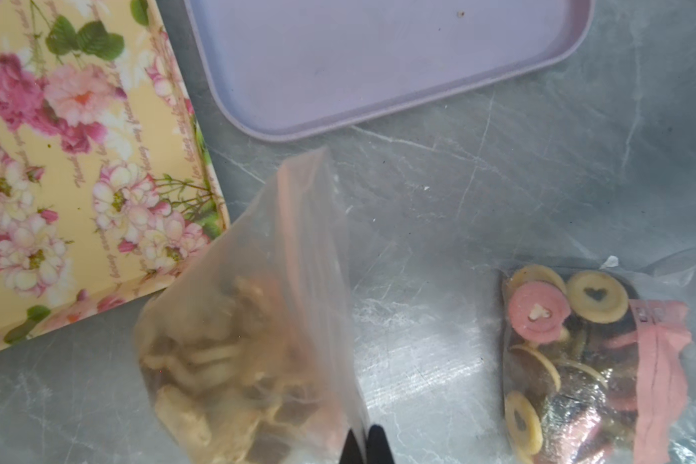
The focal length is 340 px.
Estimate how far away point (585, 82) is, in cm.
20.9
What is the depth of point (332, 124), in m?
0.18
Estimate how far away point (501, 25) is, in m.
0.20
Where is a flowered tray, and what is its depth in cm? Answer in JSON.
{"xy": [60, 196], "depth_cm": 17.7}
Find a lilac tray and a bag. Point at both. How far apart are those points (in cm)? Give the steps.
Lilac tray: at (333, 44), depth ≈ 19.0 cm
Bag: at (616, 410), depth ≈ 17.8 cm
Gap in the image plane ≈ 24.2 cm
Depth gap = 19.0 − 17.8 = 1.2 cm
Straight-line distance = √(gap in the image plane² + depth gap²) = √(24.2² + 1.2²) = 24.2 cm
